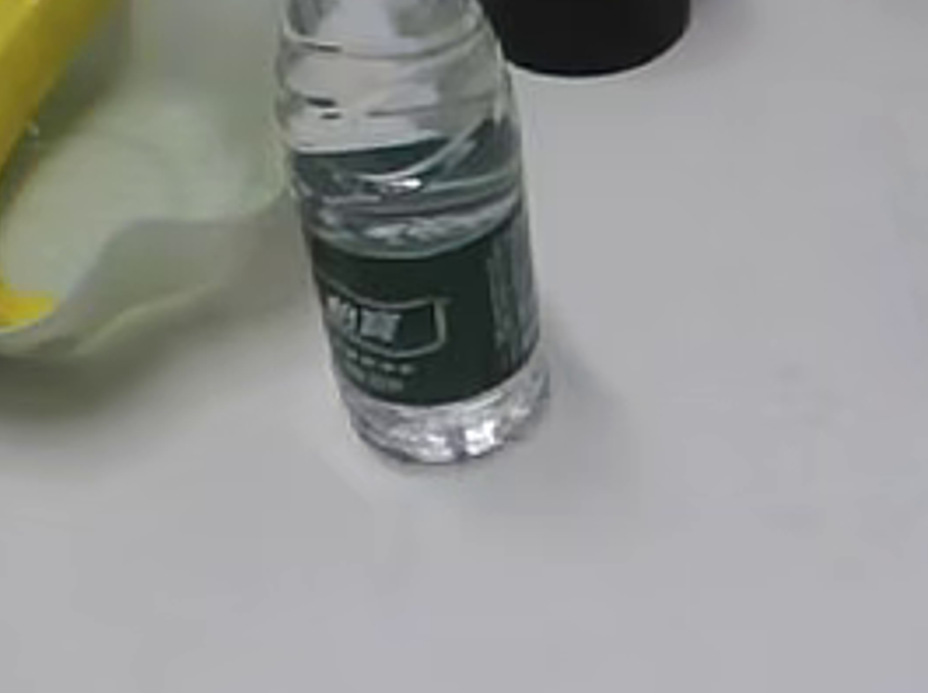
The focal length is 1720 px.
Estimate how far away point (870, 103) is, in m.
0.59
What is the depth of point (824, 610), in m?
0.45
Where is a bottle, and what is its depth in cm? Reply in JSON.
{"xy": [393, 75], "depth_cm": 39.8}
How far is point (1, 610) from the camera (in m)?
0.45
